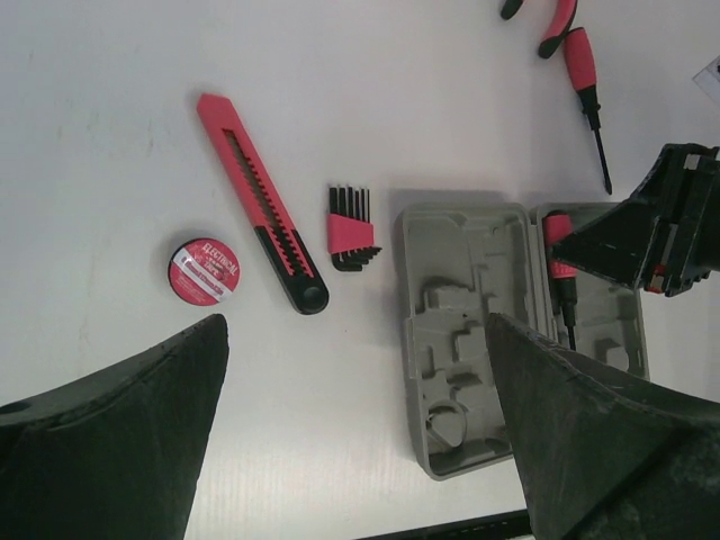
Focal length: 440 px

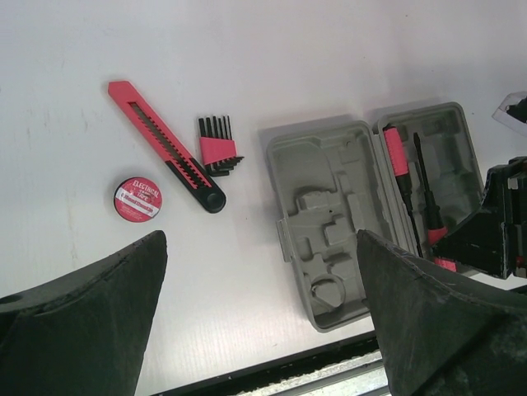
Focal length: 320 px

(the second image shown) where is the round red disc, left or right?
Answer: Left.
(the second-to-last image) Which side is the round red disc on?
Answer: Left.
